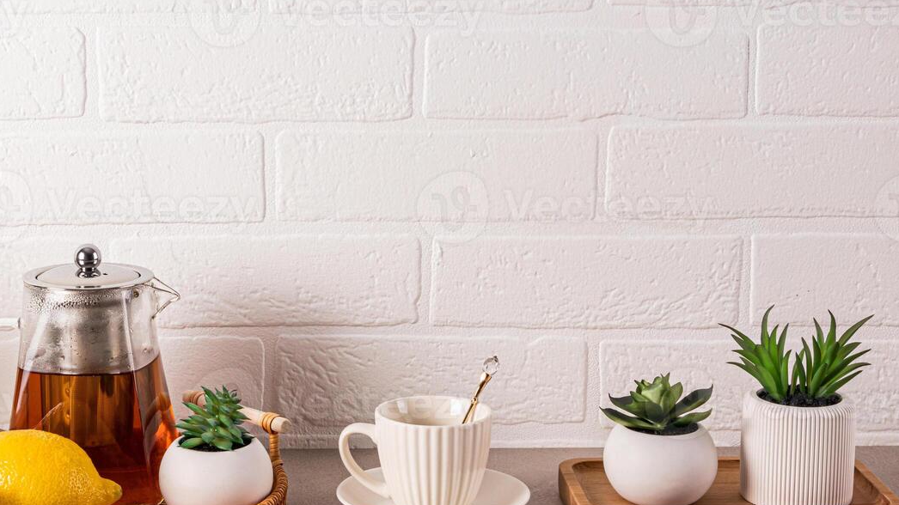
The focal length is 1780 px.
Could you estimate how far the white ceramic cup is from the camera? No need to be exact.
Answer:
around 4 ft
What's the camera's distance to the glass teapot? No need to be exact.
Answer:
around 4 ft
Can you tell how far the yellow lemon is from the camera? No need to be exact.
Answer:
around 4 ft
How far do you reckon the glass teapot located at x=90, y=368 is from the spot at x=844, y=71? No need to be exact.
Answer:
around 2 ft
